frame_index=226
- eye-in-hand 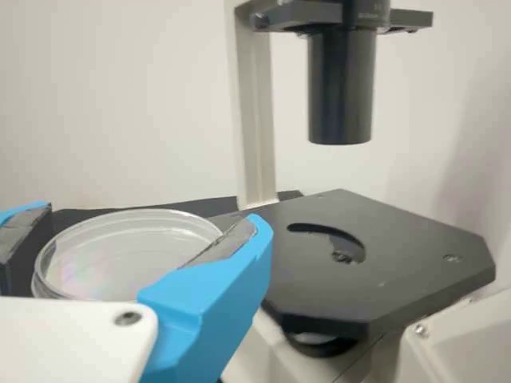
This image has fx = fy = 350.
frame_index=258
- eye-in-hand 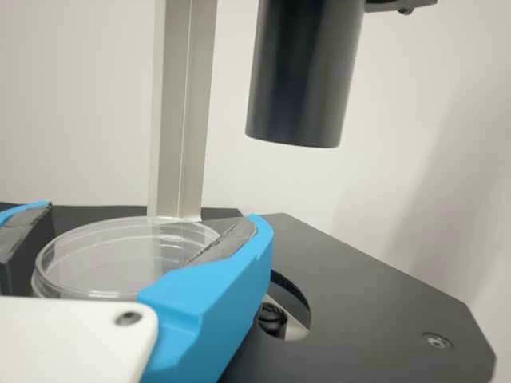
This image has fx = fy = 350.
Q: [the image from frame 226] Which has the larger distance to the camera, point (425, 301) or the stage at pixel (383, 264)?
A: Seen from the camera, of point (425, 301) and the stage at pixel (383, 264) the further one is the stage at pixel (383, 264).
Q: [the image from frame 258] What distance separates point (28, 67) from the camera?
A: The scene depth at point (28, 67) is 24.9 in.
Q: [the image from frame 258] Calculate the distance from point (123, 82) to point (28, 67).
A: A string stretched from point (123, 82) to point (28, 67) would measure 6.6 in.
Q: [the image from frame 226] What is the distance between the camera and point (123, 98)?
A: The distance between the lens and point (123, 98) is 31.7 in.
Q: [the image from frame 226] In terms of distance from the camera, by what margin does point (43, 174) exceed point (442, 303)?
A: The range offset of point (43, 174) beyond point (442, 303) is 26.8 in.
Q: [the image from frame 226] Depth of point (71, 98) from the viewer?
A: The distance from the camera to point (71, 98) is 32.0 in.
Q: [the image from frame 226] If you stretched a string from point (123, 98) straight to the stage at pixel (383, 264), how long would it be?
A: Point (123, 98) and the stage at pixel (383, 264) sit about 29.0 in from each other.
